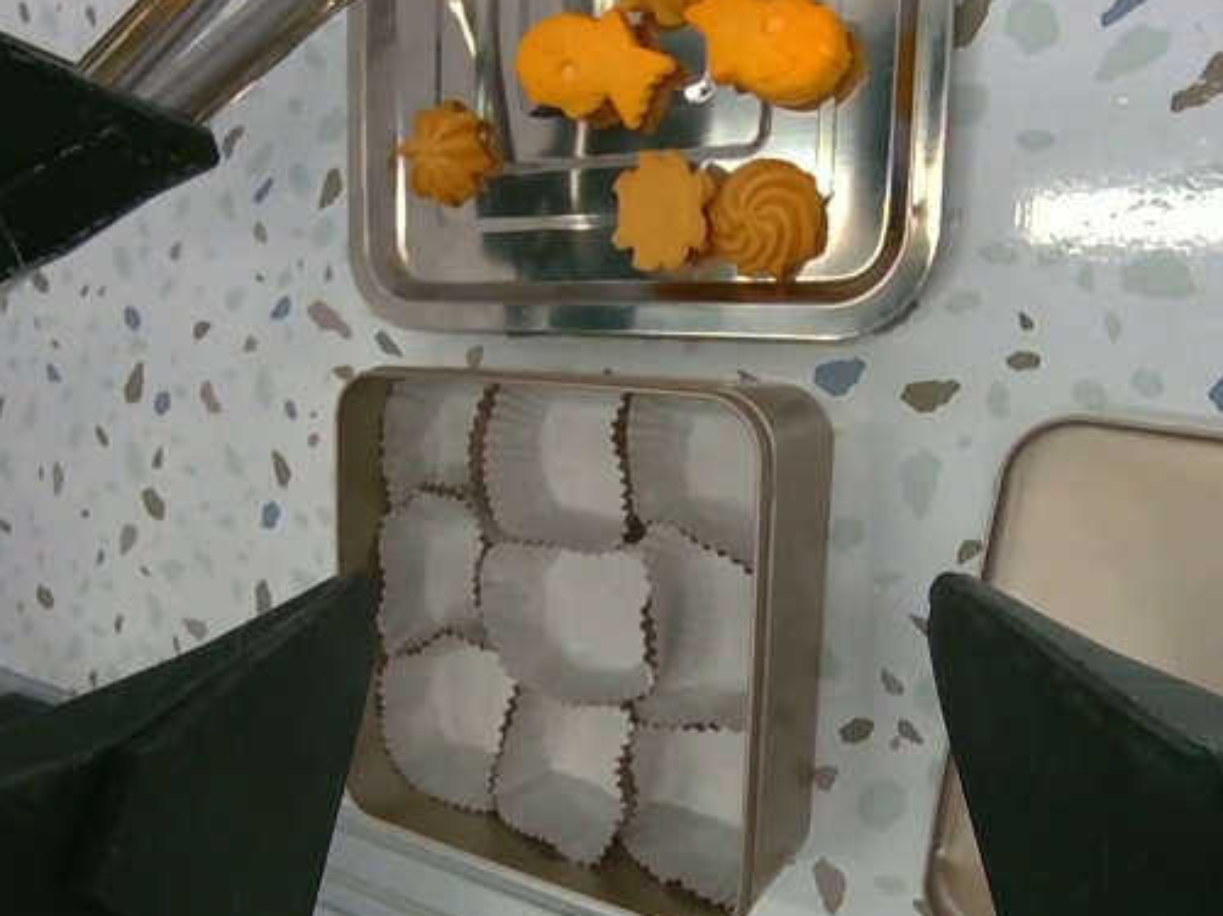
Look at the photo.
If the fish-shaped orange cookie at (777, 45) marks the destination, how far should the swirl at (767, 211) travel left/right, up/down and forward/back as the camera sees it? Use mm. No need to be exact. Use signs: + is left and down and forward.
[-2, -51, -13]
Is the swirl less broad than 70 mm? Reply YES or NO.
YES.
